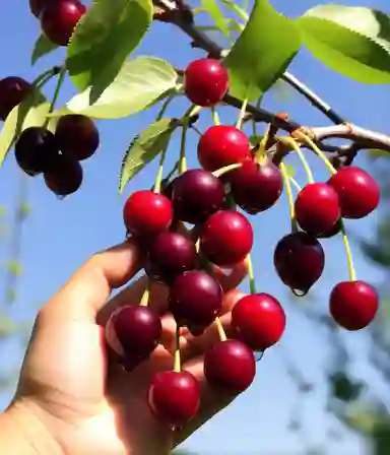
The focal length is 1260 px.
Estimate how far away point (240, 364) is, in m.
0.513
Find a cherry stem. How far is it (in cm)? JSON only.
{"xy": [288, 197], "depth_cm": 54.1}
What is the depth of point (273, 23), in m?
0.500
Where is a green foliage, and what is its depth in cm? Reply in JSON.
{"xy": [127, 90], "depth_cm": 51.8}
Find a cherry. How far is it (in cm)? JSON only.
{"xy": [133, 333], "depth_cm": 51.9}
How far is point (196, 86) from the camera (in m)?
0.516
